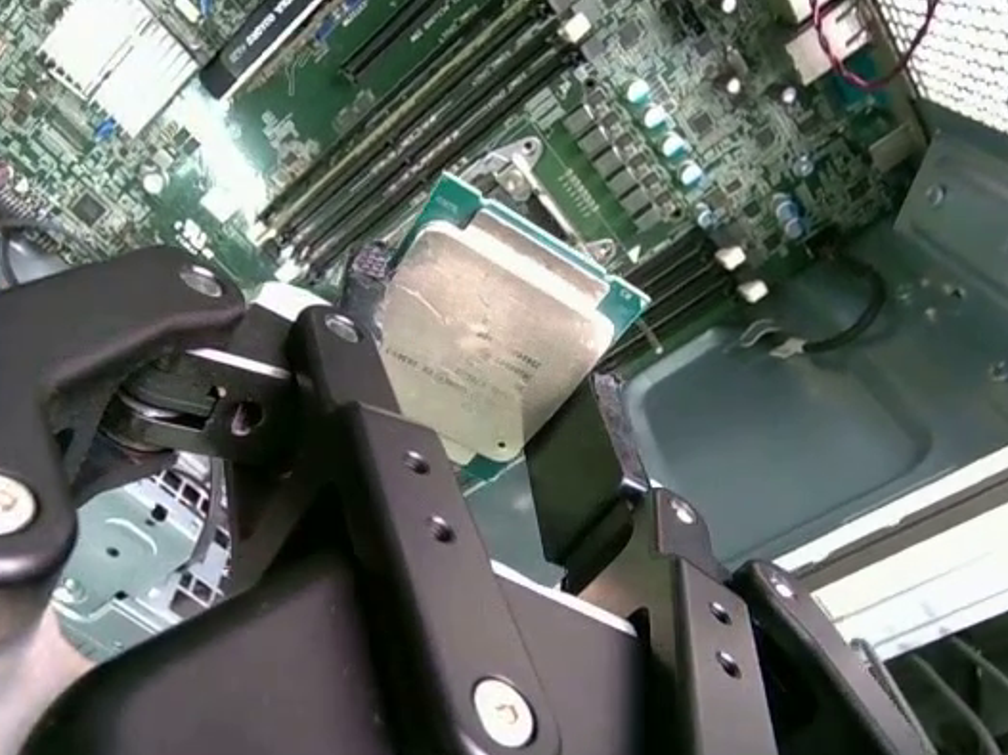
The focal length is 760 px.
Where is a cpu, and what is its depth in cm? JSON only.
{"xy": [488, 333], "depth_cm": 14.4}
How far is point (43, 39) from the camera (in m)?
0.288
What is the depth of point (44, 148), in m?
0.313
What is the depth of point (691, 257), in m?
0.329
